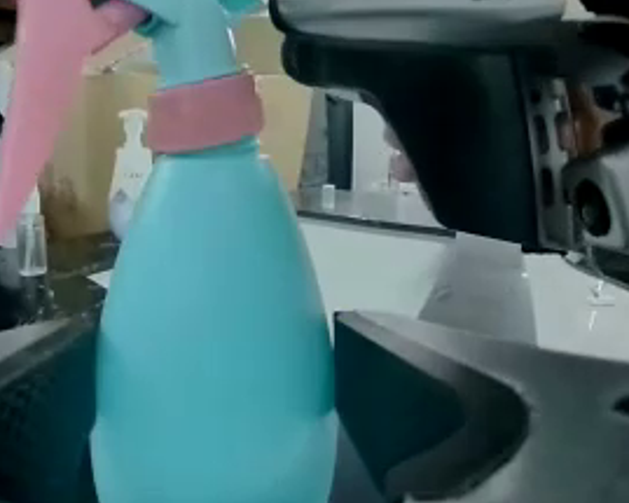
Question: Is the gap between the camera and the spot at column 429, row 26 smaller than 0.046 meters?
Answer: no

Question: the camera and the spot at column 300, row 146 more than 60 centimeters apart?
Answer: yes

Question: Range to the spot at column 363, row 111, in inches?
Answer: Around 71.1 inches.

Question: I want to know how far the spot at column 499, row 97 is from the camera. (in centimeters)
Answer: Roughly 11.4 centimeters.

